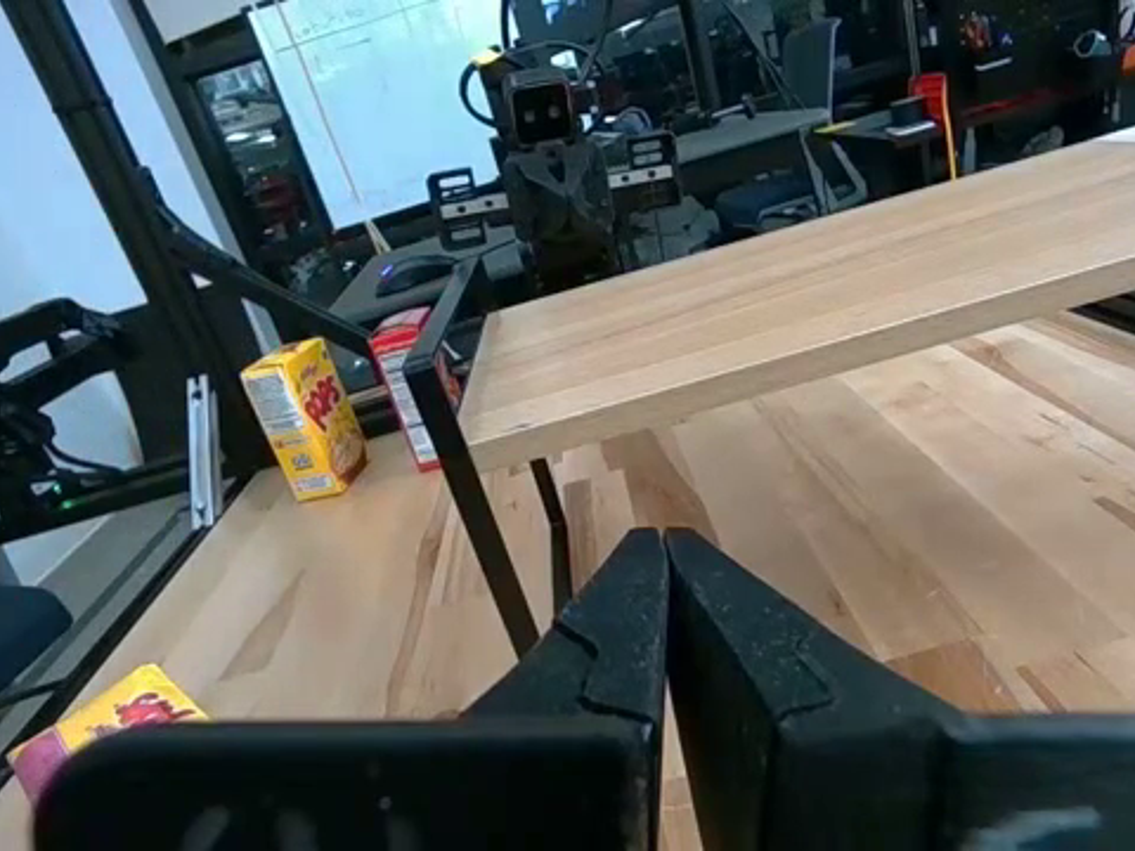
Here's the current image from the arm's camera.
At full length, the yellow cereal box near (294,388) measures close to 12.9 centimetres.
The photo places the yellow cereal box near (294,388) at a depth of 62.4 centimetres.
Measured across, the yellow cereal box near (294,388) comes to 7.7 centimetres.
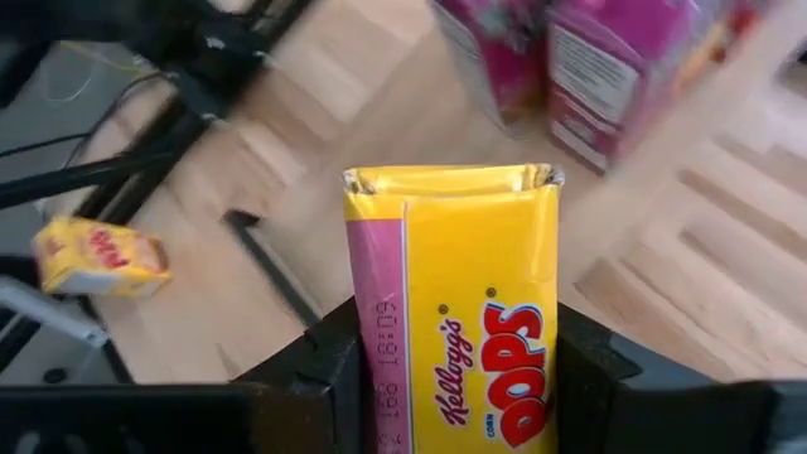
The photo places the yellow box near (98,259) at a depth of 45.6 centimetres.
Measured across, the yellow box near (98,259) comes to 8.5 centimetres.
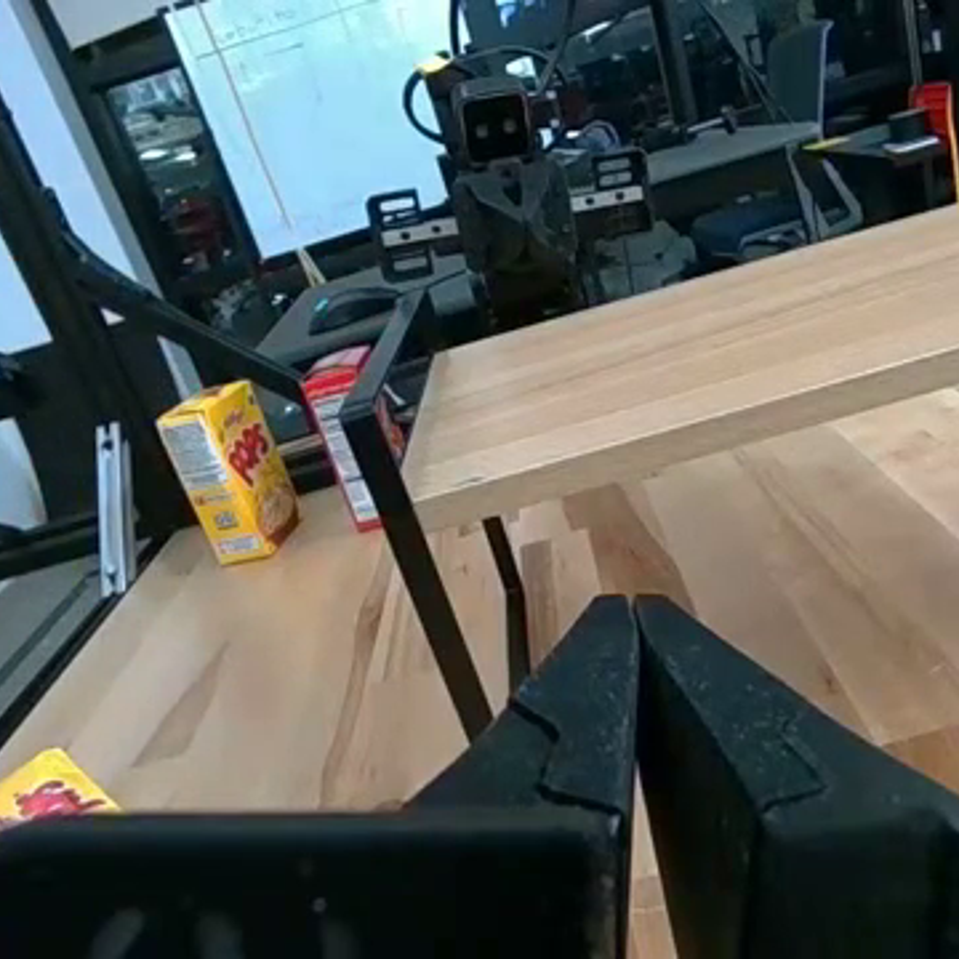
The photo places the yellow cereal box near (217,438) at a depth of 62.4 centimetres.
